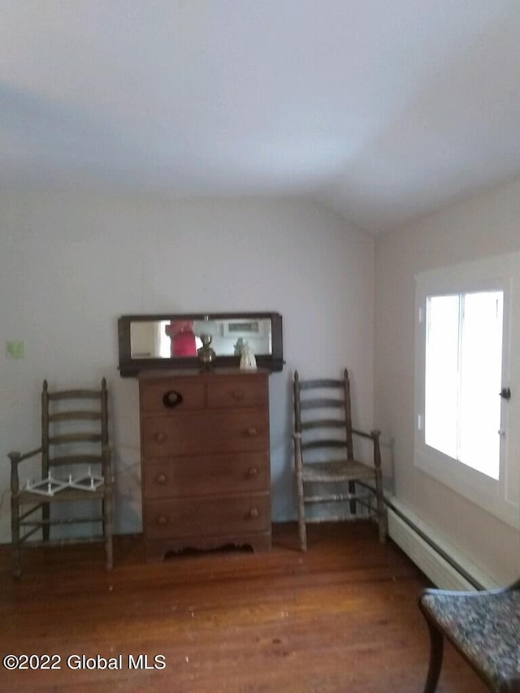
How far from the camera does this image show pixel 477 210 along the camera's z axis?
2359mm

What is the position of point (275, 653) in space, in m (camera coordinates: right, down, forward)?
(0.06, 1.23, 2.24)

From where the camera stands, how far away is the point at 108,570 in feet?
9.70

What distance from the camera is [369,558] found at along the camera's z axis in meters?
3.04

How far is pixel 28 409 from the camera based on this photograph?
131 inches

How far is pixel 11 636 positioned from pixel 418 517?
2024mm

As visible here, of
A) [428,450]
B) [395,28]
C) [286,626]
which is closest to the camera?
[395,28]

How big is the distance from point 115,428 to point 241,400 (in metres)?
0.88

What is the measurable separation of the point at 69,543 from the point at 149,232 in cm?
187

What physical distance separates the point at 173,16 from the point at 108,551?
8.36 ft

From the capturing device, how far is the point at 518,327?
6.78 ft

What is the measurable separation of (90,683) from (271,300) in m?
2.21

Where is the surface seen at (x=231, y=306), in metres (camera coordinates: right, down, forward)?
(-0.17, -0.25, 3.47)

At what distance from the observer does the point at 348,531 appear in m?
3.39

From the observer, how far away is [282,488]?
3594 millimetres

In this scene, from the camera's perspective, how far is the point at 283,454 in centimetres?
359

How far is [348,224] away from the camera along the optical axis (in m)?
3.54

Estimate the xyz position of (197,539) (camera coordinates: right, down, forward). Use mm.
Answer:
(-341, 1062, 3074)

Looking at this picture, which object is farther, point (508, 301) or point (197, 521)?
point (197, 521)

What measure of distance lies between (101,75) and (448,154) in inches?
49.3

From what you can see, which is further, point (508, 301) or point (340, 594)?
point (340, 594)

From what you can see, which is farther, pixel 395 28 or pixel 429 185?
pixel 429 185

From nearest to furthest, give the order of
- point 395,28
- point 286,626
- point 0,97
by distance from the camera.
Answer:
point 395,28 → point 0,97 → point 286,626
